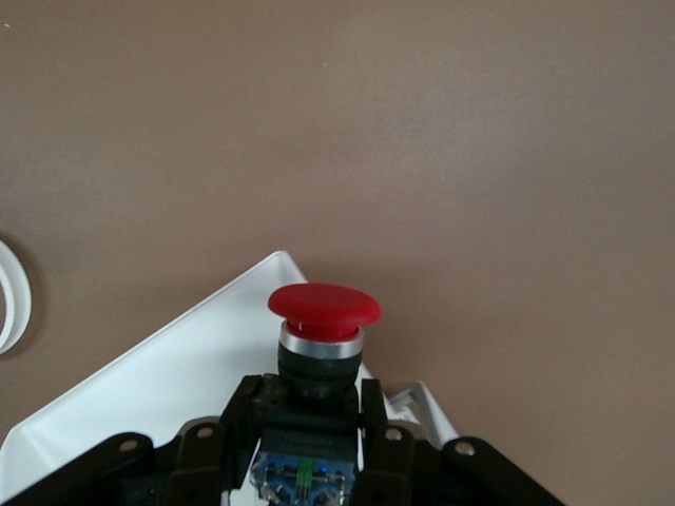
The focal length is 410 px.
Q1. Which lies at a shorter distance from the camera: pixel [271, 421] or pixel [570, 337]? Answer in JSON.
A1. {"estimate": "pixel [271, 421]"}

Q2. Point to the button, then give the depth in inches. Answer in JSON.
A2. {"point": [325, 316], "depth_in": 5.2}

